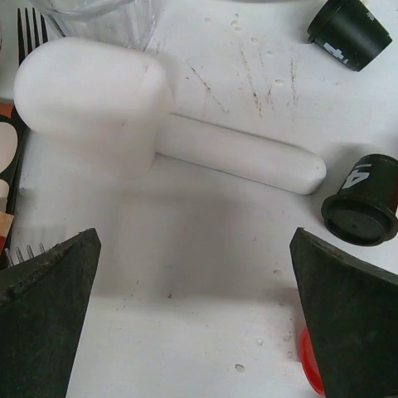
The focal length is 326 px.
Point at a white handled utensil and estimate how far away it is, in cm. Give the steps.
Pixel: (99, 99)
Opposite edges: (23, 61), (299, 193)
Size in the image = √((299 − 23)² + (193 − 61)²) = 306 px
Real size ≈ 17.4 cm
Depth = focal length × real size ÷ size in the image = 326 × 17.4 ÷ 306 = 18.5 cm
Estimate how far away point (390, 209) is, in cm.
15.4
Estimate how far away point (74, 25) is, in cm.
18.6
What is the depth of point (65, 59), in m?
0.18
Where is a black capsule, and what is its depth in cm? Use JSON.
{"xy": [364, 200], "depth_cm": 15.5}
